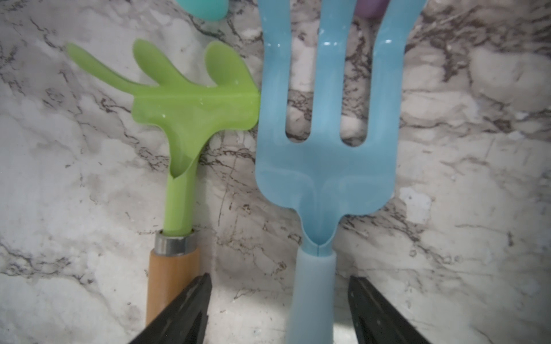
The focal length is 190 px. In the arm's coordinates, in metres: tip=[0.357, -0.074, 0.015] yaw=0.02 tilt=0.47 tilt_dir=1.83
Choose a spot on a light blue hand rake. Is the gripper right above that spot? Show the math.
Light blue hand rake: at (320, 177)
Spot straight below the gripper: (280, 276)
Gap right in the image: about 0.020 m
Gap up in the image: about 0.050 m
Image right, in the arm's axes = (cos(yaw), sin(yaw)) = (cos(0.02), sin(0.02)) = (1.000, 0.020)
Image up, in the arm's axes = (-sin(yaw), cos(yaw)) = (-0.020, 1.000)
Move = gap right * image right + gap up * image up = 0.020 * (1.000, 0.020) + 0.050 * (-0.020, 1.000) = (0.019, 0.050) m
New position = tip + move = (0.357, -0.074) + (0.019, 0.050) = (0.376, -0.024) m
Distance to move = sqrt(0.019^2 + 0.050^2) = 0.053 m
Lined up (within 0.02 m)? 0.053 >= 0.02, so no
